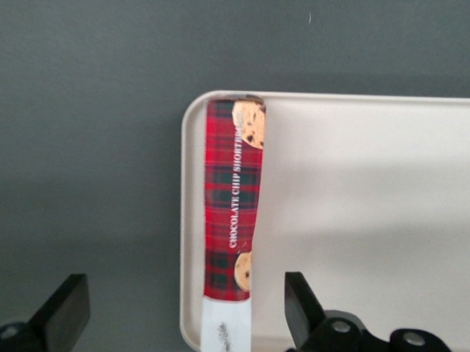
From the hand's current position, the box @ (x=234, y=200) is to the right.
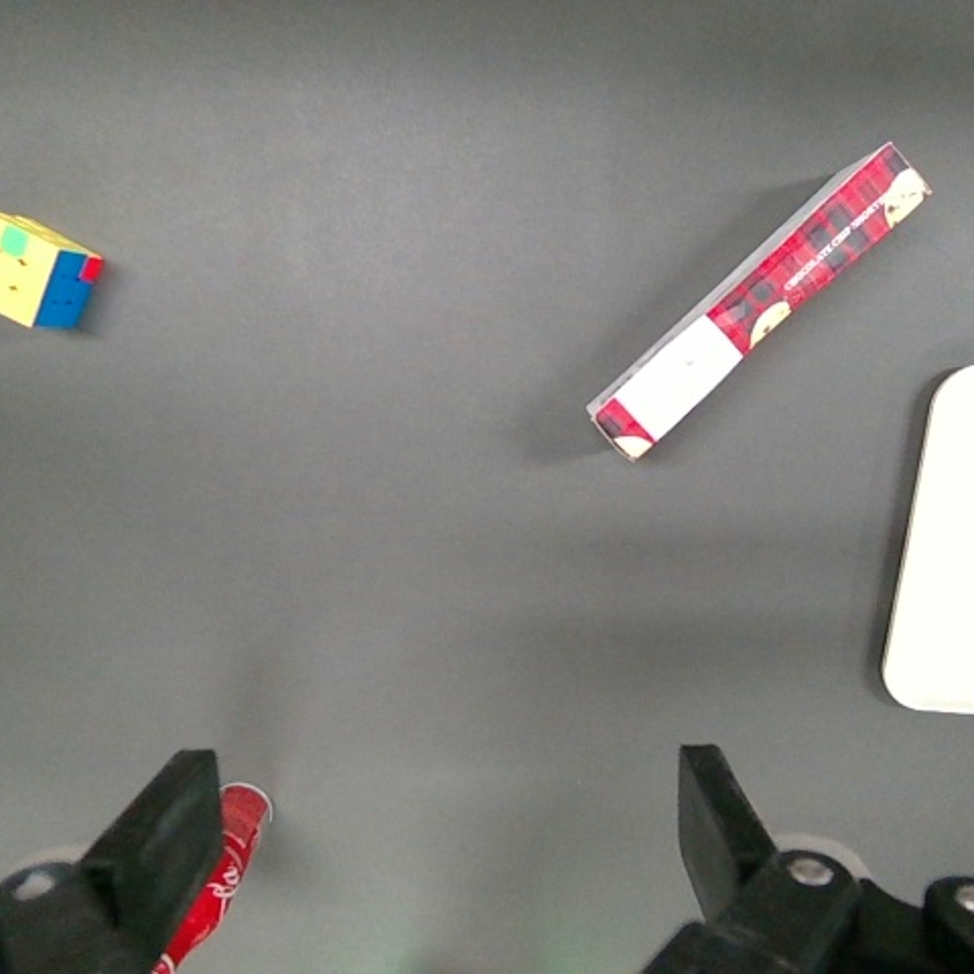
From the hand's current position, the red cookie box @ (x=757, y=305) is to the right.
